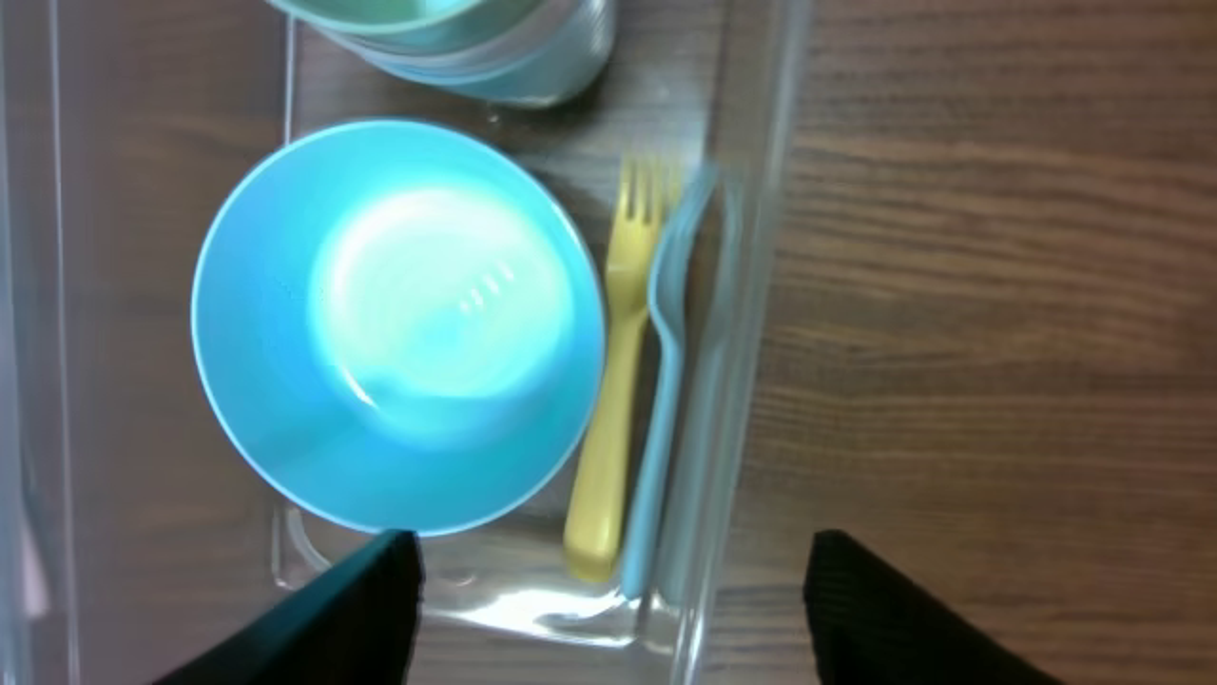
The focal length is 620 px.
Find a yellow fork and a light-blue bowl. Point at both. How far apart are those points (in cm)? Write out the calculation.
Yellow fork: at (649, 177), depth ≈ 22.1 cm
Light-blue bowl: at (400, 311), depth ≈ 21.8 cm
Offset across the image ≈ 10.0 cm
Depth offset = 22.1 - 21.8 = 0.3 cm
Straight-line distance = √(offset across the image² + depth offset²) = √(10.0² + 0.3²) = 10.0 cm
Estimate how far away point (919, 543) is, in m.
0.231
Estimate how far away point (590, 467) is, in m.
0.234
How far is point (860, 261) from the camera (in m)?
0.218
